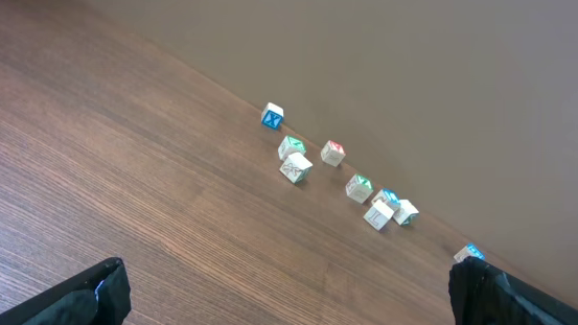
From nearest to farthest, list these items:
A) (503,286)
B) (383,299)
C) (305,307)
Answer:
(503,286) → (305,307) → (383,299)

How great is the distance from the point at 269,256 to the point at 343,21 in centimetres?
39.3

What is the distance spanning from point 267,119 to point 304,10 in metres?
0.189

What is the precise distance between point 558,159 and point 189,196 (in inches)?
24.12

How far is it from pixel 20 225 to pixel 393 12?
0.532 metres

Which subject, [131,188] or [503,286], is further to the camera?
[131,188]

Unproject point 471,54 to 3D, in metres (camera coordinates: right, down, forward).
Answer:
(0.292, -0.172, 0.528)

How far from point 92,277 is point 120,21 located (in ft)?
2.154

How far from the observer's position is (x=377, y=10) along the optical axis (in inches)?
20.74

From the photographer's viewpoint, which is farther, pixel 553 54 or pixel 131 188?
pixel 553 54

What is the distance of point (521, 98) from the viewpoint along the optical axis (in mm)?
542

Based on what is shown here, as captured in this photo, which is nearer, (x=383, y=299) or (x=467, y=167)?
(x=383, y=299)

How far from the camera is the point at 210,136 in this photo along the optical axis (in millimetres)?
472

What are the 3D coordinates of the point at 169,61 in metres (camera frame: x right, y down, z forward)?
(-0.209, -0.179, 0.597)

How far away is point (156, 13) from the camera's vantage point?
595 millimetres

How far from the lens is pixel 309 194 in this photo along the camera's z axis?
489 millimetres

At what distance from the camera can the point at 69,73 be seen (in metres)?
0.415

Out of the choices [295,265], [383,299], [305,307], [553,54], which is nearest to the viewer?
[305,307]

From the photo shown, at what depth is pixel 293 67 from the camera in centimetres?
59.2

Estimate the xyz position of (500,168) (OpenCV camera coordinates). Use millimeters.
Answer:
(381, 11, 601)

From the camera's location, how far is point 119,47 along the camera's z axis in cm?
53.7

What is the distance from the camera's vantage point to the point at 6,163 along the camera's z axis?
0.913 ft

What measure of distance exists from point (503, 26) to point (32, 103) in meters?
0.625
